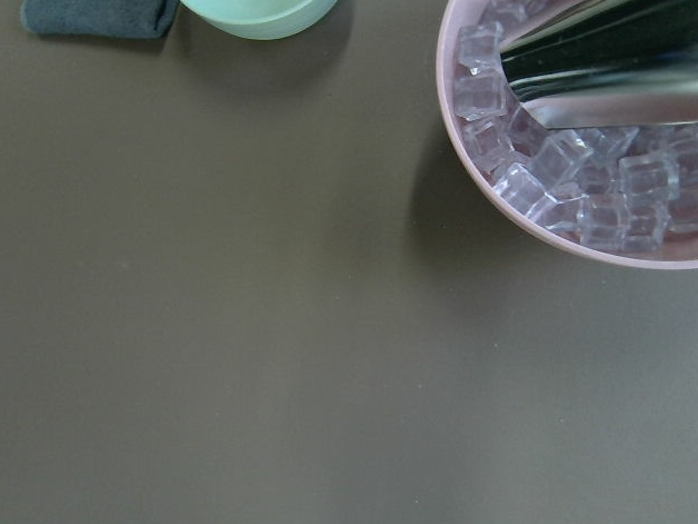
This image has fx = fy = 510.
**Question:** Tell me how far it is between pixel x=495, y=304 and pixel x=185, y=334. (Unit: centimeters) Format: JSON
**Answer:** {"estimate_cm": 21.1}

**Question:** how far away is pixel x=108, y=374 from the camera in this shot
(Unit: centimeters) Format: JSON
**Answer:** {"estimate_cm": 36.5}

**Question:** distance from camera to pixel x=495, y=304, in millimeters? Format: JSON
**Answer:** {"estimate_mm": 325}

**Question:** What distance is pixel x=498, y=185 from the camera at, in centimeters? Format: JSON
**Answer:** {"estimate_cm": 27.3}

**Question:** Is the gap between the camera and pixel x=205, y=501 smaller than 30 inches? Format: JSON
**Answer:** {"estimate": true}

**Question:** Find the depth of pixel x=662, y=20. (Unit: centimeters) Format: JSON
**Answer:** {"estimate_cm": 22.6}

